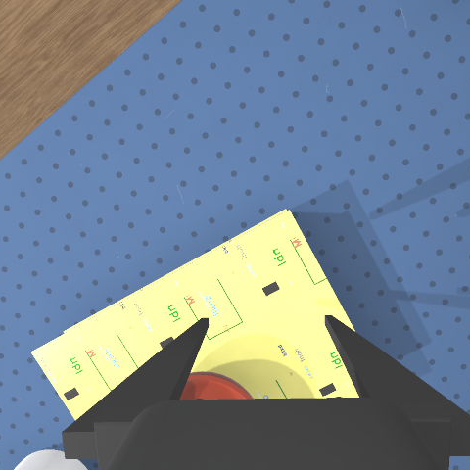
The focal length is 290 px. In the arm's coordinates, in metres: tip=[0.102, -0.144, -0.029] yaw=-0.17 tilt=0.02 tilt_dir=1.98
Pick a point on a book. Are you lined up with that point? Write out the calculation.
Book: at (245, 310)
Going straight down, the gripper lands at: (265, 292)
Offset right in the picture ≈ -0.015 m
Offset up in the picture ≈ -0.014 m
Picture right, in the arm's axes = (cos(yaw), sin(yaw)) = (cos(-0.17), sin(-0.17)) = (0.986, -0.169)
Picture up, in the arm's axes = (-sin(yaw), cos(yaw)) = (0.169, 0.986)
Move = offset right * picture right + offset up * picture up = -0.015 * (0.986, -0.169) + (-0.014) * (0.169, 0.986) = (-0.017, -0.011) m
New position = tip + move = (0.102, -0.144) + (-0.017, -0.011) = (0.085, -0.155) m
Distance to move = sqrt((-0.017)^2 + (-0.011)^2) = 0.02025 m
Lined up (within 0.02 m)? 0.02025 >= 0.02, so no
